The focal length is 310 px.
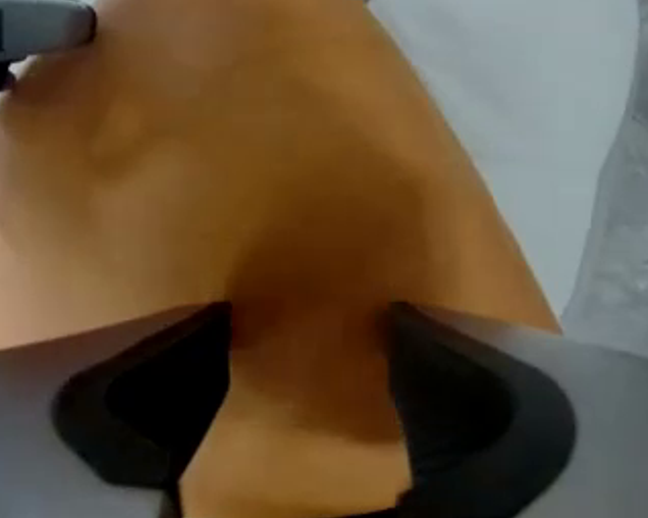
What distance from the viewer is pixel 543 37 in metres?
0.133

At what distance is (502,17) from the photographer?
142mm

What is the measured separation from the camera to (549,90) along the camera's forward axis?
14.2 centimetres

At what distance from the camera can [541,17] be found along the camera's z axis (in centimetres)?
12.8

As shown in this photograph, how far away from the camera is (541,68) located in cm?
14.0

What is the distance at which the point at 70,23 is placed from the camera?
3.43 inches
